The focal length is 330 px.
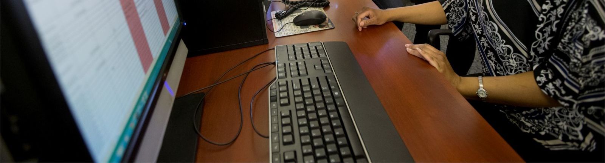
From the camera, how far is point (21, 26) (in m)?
0.26

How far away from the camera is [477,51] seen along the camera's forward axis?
2.38 metres

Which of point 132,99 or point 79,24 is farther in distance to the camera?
point 132,99

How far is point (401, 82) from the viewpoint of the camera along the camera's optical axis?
0.74 metres

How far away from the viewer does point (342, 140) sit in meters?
0.53

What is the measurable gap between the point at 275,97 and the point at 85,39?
0.37 metres

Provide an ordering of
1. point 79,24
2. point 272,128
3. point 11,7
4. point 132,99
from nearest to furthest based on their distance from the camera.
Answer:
point 11,7 → point 79,24 → point 132,99 → point 272,128

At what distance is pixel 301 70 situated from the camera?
74 cm

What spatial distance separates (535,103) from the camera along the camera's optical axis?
744 millimetres

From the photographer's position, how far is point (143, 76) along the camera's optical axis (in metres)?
0.50

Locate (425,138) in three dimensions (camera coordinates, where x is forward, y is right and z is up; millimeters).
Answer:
(565, 211, -97)

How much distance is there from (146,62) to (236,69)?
0.33 meters

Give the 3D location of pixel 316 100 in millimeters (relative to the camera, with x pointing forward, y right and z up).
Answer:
(623, 26, -36)

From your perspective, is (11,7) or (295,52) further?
(295,52)

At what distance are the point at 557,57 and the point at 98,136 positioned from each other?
81 centimetres

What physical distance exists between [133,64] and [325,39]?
1.97 feet

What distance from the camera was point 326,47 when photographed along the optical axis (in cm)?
85

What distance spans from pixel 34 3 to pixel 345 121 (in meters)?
0.44

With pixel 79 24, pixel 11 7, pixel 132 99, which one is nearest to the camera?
pixel 11 7

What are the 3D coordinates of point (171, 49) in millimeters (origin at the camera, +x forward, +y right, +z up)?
(662, -262, 63)

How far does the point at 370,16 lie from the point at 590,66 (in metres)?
0.58

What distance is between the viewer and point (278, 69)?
75 cm

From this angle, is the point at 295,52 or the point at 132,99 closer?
the point at 132,99
